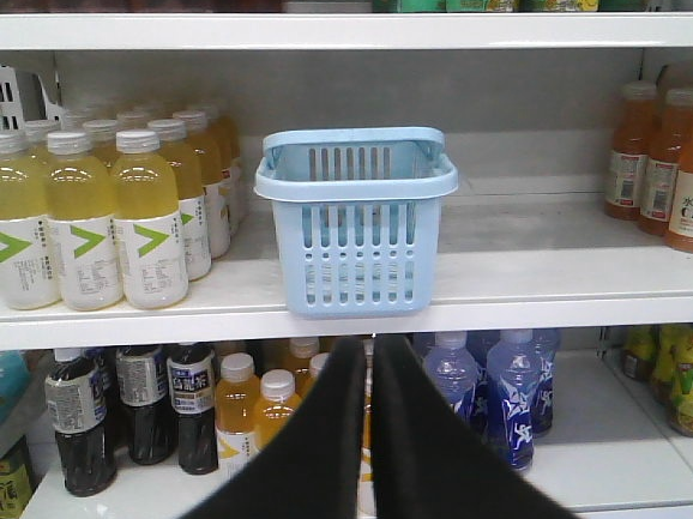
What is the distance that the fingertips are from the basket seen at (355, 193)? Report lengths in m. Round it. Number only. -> 0.43
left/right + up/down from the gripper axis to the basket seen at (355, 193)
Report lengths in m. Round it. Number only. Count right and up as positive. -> (-0.01, -0.10)
